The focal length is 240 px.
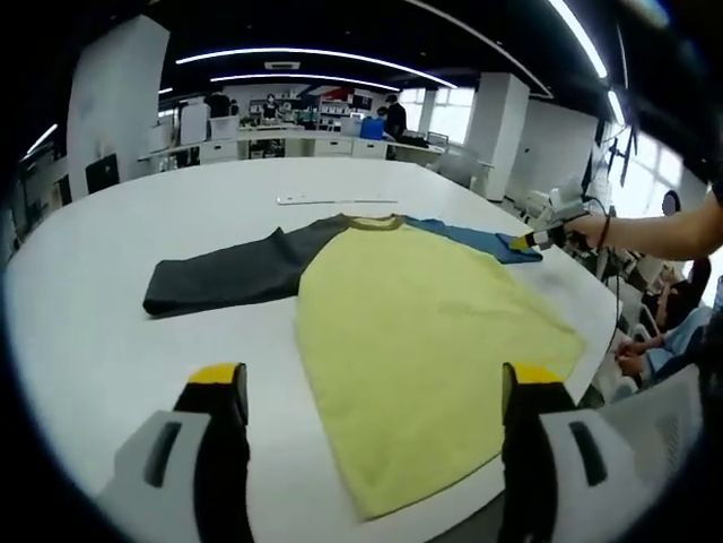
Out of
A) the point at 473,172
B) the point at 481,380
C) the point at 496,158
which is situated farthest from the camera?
the point at 496,158

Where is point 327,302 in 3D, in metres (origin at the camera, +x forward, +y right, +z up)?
(0.255, -0.049, -0.040)

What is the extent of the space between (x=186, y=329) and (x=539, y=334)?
1.395ft

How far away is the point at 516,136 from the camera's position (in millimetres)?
3426

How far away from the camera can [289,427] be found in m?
0.141

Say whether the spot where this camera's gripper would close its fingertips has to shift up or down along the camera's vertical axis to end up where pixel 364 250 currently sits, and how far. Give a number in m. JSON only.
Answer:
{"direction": "up", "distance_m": 0.073}

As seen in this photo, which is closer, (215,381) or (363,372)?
(215,381)

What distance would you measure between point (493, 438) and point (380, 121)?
109.31 inches

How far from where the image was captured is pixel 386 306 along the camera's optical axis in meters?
0.265

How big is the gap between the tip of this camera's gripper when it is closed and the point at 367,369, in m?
0.082

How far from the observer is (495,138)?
3.399 m

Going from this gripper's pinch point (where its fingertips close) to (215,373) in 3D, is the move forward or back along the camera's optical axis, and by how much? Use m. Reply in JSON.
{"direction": "back", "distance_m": 0.046}

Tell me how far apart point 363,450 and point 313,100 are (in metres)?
6.301

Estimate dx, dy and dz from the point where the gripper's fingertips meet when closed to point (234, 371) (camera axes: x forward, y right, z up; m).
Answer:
(-0.040, -0.058, 0.004)

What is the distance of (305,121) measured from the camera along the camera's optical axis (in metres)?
4.614

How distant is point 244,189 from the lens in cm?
54.1

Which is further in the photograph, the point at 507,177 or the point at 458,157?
the point at 507,177

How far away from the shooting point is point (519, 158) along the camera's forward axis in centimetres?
406.2

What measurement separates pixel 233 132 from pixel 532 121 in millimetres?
5345

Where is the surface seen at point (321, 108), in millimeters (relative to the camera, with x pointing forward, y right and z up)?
(4731, -1222, 3787)

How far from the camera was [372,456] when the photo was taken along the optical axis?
130 millimetres

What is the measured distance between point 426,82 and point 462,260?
6.947m

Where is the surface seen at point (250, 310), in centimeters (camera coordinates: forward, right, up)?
(23.0, -13.2, -4.8)

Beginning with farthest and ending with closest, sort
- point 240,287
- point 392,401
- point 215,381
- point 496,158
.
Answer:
point 496,158
point 240,287
point 392,401
point 215,381

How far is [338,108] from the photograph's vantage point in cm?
486.2

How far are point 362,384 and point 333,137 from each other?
2.449m
